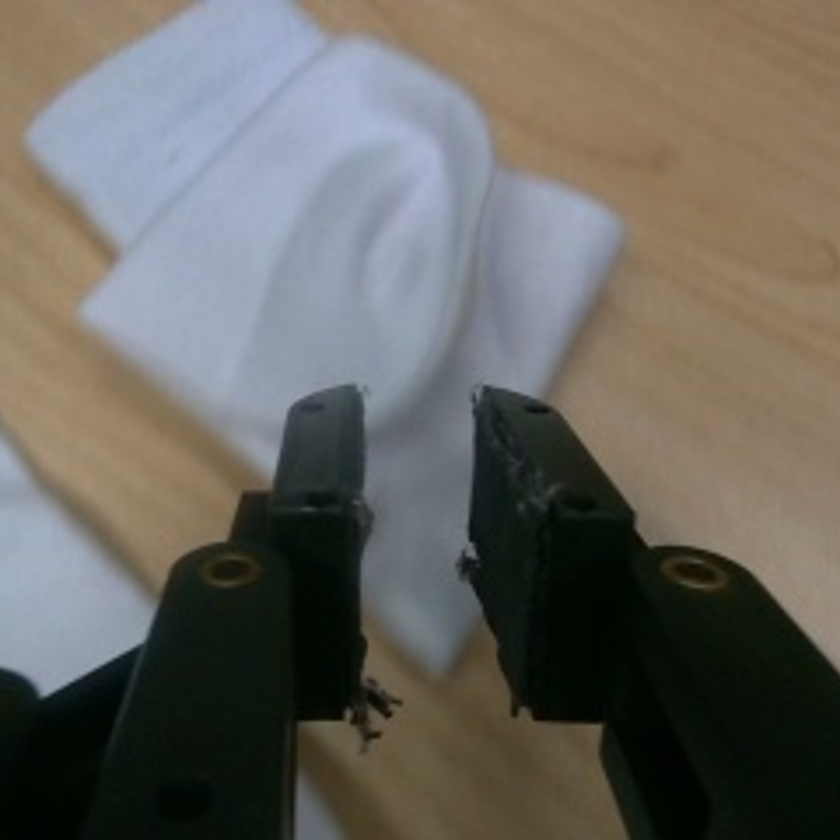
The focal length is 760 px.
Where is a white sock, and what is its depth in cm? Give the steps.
Position in the image: (344, 253)
Edge pixels: (212, 422), (488, 149)
Apparent size = √((488 - 212)² + (422 - 149)²) = 388 px
Real size ≈ 7.1 cm
Distance from the camera = focal length × real size / apparent size = 760 × 7.1 / 388 = 13.9 cm
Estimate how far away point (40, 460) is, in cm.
15.0
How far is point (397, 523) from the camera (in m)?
0.122
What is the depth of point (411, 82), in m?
0.151
